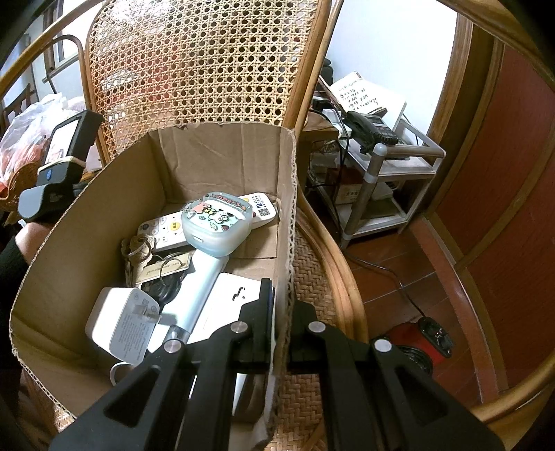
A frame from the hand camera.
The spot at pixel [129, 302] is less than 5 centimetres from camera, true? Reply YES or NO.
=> NO
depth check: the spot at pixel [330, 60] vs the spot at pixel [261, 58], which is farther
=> the spot at pixel [330, 60]
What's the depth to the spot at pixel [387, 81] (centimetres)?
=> 66.6 centimetres
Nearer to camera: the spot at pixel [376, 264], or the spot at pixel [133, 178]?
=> the spot at pixel [133, 178]
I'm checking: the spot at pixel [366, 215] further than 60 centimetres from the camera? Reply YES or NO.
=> YES
